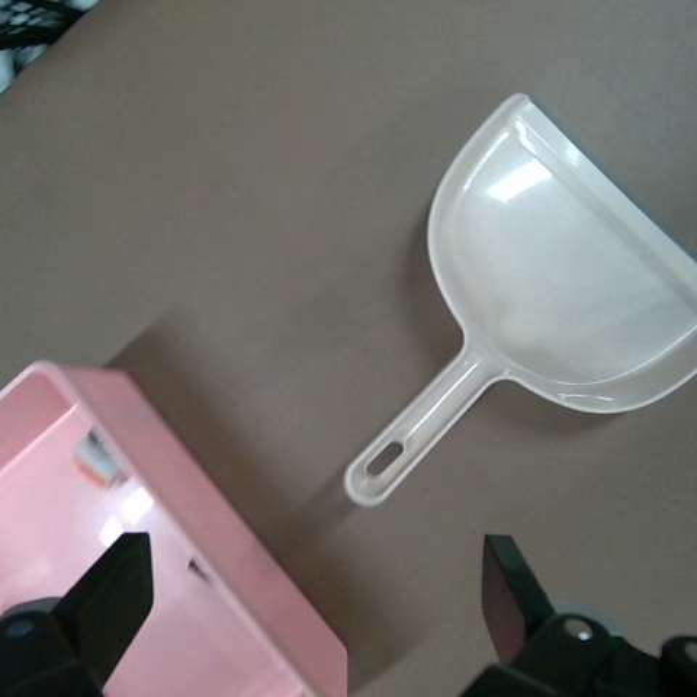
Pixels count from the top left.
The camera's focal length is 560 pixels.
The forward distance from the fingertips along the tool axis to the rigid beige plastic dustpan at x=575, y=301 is 268 millimetres.
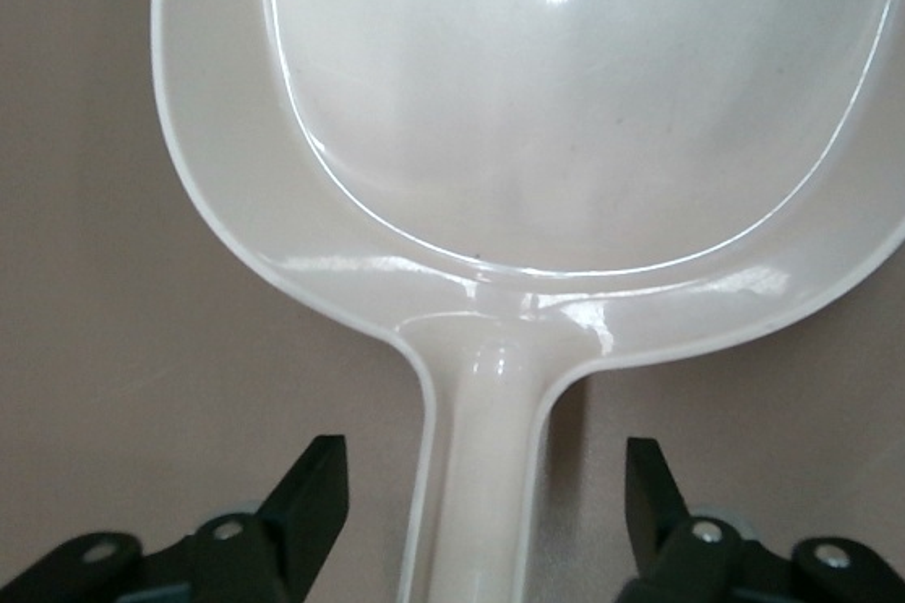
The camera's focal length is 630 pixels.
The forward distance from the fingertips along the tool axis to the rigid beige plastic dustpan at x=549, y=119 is 52 millimetres.
